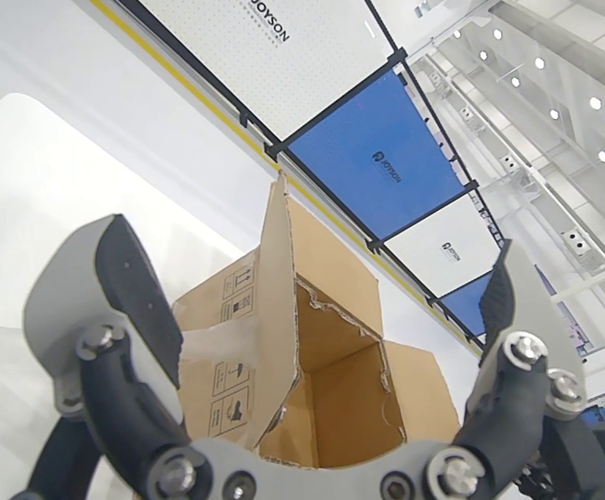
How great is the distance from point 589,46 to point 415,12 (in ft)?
9.82

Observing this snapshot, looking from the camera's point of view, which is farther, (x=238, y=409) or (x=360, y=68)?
(x=360, y=68)

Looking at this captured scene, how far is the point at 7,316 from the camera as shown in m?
0.35

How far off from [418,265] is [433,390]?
3.25 m

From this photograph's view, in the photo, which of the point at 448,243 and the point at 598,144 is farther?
the point at 598,144

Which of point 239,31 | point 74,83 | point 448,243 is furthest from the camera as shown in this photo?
point 448,243

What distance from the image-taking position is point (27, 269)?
0.39 m

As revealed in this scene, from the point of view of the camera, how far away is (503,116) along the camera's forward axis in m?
6.95

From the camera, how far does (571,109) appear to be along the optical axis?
614.6 cm

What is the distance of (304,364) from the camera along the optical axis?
2.232 ft

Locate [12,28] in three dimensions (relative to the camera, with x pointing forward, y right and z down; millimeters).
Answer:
(1342, -1096, -828)

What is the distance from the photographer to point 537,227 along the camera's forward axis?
623.9 centimetres

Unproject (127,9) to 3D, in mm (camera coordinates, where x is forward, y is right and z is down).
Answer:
(2027, -994, -1360)

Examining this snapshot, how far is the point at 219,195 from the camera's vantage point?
1960mm

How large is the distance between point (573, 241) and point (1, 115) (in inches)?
286.89

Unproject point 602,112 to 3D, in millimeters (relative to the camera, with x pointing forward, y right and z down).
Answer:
(5619, 4885, -2222)

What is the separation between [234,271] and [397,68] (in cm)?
234.0

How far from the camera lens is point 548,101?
6523mm

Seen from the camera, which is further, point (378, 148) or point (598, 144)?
point (598, 144)

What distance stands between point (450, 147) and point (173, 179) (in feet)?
6.84

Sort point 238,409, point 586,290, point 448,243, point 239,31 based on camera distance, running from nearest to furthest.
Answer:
point 238,409
point 239,31
point 448,243
point 586,290

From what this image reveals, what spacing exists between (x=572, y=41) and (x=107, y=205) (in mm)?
7683

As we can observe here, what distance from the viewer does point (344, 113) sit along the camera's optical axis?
101.13 inches
